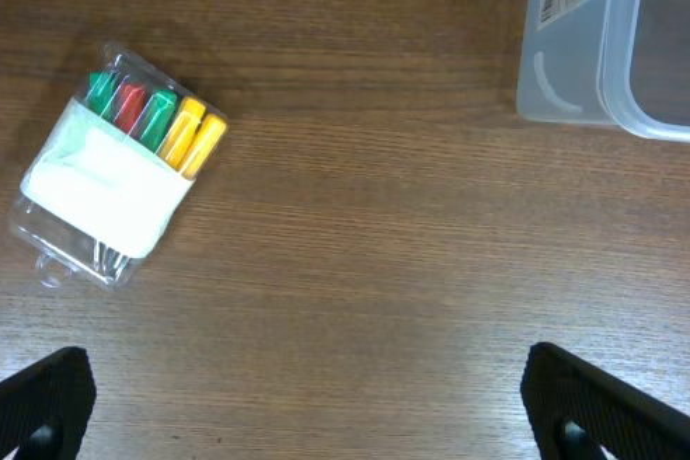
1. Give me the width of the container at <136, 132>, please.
about 6.9 cm
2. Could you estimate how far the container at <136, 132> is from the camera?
about 22.2 cm
